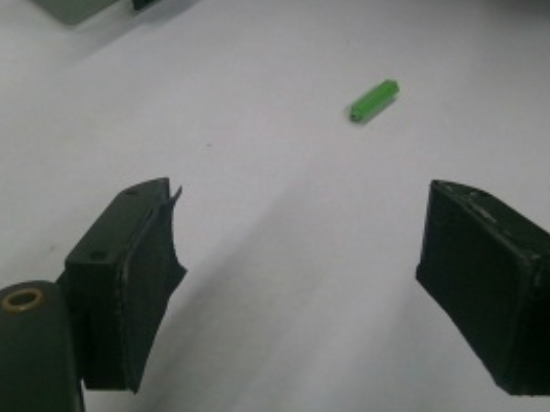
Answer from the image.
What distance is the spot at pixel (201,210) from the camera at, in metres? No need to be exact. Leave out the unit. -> 0.14
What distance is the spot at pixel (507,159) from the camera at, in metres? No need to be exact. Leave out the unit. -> 0.18
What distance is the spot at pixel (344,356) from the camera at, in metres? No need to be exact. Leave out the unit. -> 0.13
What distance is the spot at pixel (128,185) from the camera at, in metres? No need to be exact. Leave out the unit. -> 0.14
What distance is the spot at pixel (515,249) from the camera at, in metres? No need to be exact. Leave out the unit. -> 0.07
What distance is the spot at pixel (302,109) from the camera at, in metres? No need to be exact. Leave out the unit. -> 0.17
